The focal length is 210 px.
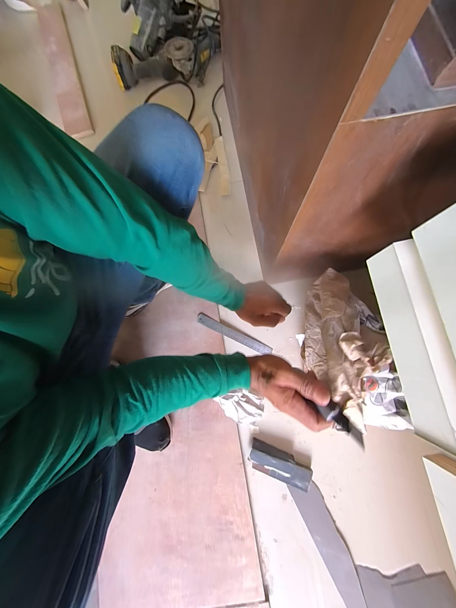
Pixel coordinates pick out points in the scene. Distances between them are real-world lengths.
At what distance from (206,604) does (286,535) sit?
0.796 ft

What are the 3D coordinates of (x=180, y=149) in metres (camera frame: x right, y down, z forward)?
(-0.065, -0.211, 0.291)

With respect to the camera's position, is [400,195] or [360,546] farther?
[360,546]

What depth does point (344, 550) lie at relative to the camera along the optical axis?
1.752ft

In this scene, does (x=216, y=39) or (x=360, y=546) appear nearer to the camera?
(x=360, y=546)

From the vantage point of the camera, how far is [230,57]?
0.582m

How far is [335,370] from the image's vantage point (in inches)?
12.52

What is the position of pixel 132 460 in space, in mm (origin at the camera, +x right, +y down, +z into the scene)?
(-183, 298, 407)

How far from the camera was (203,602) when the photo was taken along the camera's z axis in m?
0.518

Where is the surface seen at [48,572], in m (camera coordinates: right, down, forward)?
(-0.171, 0.255, 0.203)

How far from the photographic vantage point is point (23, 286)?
212 mm

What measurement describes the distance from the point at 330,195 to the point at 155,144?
0.773 feet

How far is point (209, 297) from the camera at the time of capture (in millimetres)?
408

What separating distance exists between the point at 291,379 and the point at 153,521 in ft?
1.929

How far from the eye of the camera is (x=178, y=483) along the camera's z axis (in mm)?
561

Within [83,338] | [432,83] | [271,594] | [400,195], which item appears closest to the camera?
[432,83]

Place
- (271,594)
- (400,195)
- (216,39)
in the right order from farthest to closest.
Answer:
1. (216,39)
2. (271,594)
3. (400,195)

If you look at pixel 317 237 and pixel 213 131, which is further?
pixel 213 131

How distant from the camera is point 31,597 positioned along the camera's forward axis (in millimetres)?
189

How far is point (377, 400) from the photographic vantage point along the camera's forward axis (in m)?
0.368

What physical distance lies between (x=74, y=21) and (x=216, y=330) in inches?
56.11

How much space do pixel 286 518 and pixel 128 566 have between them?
0.412 meters

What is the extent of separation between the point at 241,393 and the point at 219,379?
0.942 feet
